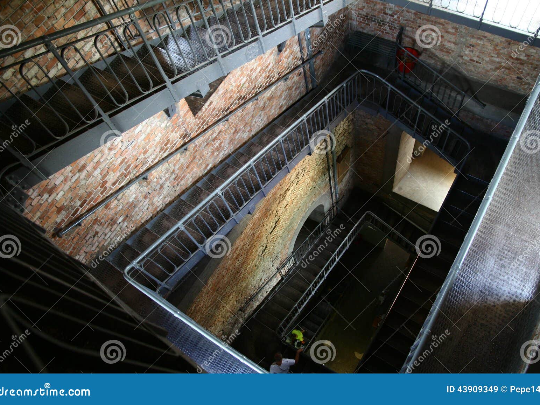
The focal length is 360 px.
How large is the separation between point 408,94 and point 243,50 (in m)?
4.79

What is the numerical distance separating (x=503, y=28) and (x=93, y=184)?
261 inches

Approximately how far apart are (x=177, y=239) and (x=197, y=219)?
75 cm

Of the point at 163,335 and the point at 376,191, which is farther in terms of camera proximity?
the point at 376,191

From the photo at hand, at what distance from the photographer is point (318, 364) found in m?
8.84

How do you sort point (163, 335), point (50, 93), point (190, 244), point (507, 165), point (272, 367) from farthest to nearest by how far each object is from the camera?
point (272, 367), point (190, 244), point (50, 93), point (507, 165), point (163, 335)

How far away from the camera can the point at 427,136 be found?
7843mm

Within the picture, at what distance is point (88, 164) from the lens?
4975mm

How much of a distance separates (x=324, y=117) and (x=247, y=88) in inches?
78.0

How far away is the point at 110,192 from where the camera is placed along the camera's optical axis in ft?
17.9

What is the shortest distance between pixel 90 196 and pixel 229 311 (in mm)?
4603

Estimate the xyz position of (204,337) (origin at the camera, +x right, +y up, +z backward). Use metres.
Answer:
(-0.69, -1.42, -3.73)

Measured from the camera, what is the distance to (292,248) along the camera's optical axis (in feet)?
36.0

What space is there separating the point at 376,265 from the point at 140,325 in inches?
463

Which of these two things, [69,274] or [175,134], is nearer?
[69,274]

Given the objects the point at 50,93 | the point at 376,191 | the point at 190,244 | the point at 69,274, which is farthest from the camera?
the point at 376,191

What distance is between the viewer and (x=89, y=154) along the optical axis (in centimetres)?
491

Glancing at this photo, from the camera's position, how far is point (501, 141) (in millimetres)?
7800

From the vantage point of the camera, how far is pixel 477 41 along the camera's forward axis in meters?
6.91

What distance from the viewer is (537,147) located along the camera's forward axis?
162 inches

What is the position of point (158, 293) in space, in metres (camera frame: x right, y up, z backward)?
(-1.72, -1.40, -5.50)

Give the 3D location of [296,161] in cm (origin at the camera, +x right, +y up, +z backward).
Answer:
(54, 83, -722)

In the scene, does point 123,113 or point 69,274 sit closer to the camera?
point 69,274
